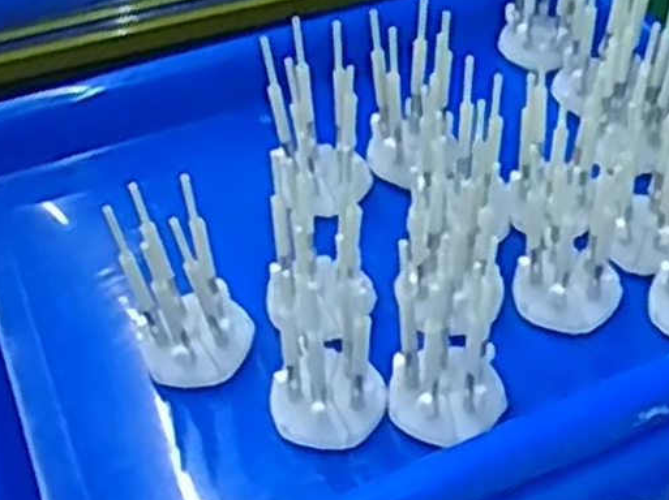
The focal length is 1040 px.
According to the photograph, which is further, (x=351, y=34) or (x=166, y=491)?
(x=351, y=34)

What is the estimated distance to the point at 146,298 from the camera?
0.348 meters

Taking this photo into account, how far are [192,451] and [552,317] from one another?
5.44 inches

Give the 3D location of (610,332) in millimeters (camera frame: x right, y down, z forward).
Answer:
(101, 30, 373)

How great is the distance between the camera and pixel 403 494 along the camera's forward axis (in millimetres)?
309

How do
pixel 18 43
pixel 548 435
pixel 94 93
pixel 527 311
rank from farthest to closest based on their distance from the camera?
1. pixel 18 43
2. pixel 94 93
3. pixel 527 311
4. pixel 548 435

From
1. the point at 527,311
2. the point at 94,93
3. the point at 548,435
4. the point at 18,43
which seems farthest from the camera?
the point at 18,43

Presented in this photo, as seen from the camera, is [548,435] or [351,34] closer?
[548,435]

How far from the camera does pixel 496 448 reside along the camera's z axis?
0.317m

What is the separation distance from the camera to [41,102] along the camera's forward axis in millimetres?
438

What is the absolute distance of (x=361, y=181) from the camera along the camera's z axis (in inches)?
17.15

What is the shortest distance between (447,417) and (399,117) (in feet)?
0.462

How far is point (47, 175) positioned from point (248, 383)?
14.7cm

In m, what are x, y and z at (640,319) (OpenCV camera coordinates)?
(0.112, 0.026, 0.374)

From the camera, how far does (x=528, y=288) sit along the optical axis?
382 millimetres

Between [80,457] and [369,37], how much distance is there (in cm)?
19.5

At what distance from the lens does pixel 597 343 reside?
0.374m

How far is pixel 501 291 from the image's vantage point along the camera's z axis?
381 mm

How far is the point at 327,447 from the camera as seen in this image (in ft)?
1.121

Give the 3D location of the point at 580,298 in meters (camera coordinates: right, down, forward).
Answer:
(0.090, 0.018, 0.375)

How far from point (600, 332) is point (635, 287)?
2.6cm

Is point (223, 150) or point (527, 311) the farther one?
point (223, 150)

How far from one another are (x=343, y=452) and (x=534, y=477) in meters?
0.064
